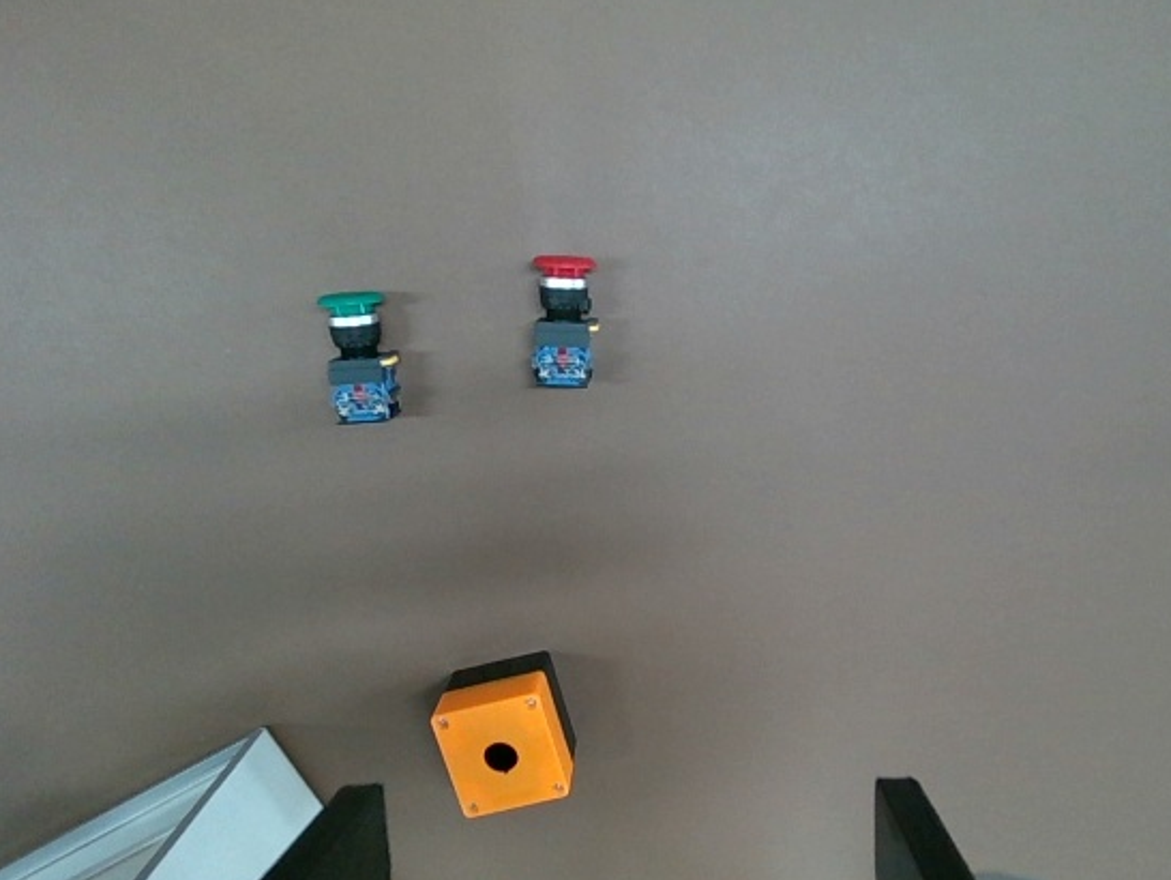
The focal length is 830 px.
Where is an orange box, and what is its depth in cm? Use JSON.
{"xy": [502, 730], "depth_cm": 53.0}
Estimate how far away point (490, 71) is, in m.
0.487
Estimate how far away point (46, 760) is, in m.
0.588
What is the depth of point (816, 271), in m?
0.526
